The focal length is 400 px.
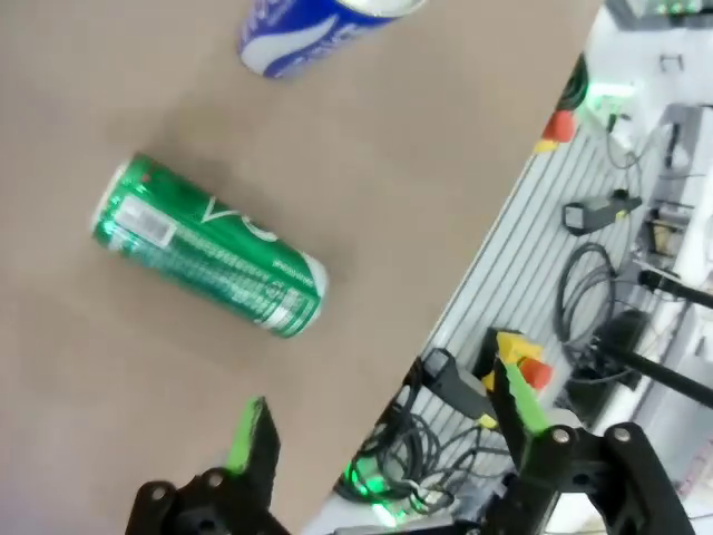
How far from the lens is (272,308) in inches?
8.57

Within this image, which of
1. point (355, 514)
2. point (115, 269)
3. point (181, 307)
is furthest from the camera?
point (355, 514)

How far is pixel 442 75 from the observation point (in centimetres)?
28.1

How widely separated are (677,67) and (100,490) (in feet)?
2.567

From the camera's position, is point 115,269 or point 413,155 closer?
point 115,269

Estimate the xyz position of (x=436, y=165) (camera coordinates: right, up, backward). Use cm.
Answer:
(6.0, 8.2, -29.7)

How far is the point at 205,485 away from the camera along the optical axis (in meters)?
0.087

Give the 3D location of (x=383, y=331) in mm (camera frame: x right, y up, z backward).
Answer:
(21, -45, -314)

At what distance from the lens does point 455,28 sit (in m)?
0.274

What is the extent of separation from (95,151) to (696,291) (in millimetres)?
925

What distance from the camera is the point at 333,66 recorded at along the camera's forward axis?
0.801ft

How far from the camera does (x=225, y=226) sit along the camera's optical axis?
198mm

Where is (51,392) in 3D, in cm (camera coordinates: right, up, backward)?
(-20.7, -8.1, -21.1)

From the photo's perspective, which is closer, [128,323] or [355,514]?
[128,323]

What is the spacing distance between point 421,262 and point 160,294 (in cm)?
19.2

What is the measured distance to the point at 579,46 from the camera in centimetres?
34.1

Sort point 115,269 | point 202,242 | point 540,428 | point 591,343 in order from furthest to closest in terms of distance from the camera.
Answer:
point 591,343 > point 115,269 > point 202,242 > point 540,428

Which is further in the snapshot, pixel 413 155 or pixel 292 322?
pixel 413 155

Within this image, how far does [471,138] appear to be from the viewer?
30.6 centimetres

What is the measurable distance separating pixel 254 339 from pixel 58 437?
0.559 ft

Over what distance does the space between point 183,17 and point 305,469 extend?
350 mm

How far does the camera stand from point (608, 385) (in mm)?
653

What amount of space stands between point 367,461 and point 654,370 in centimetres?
40.3
